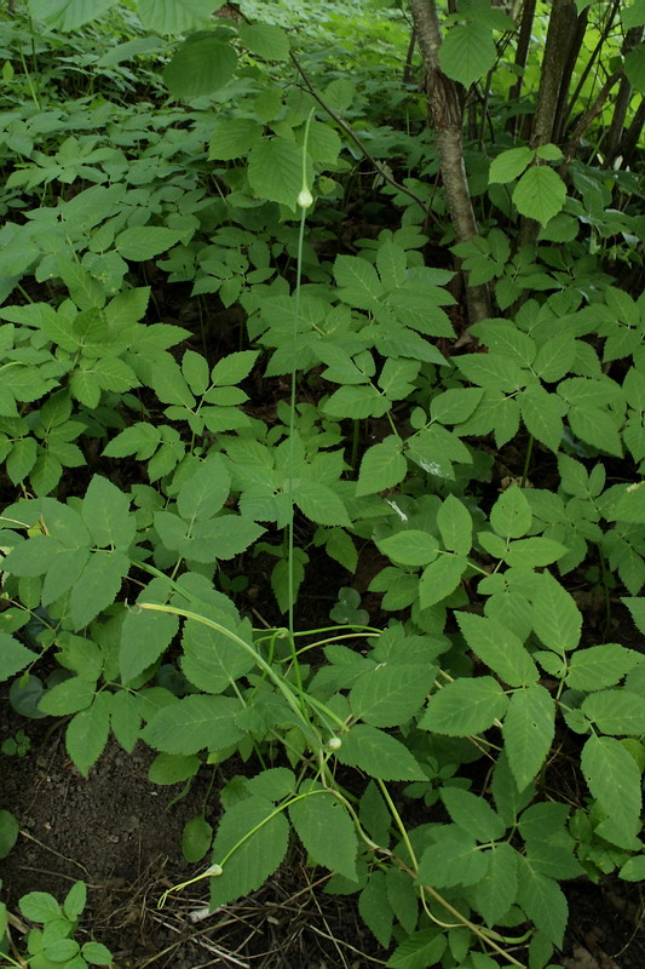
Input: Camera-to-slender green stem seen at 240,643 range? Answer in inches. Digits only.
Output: 28.3
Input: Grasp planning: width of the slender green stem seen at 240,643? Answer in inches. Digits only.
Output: 0.2
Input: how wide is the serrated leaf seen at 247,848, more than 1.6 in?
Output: yes
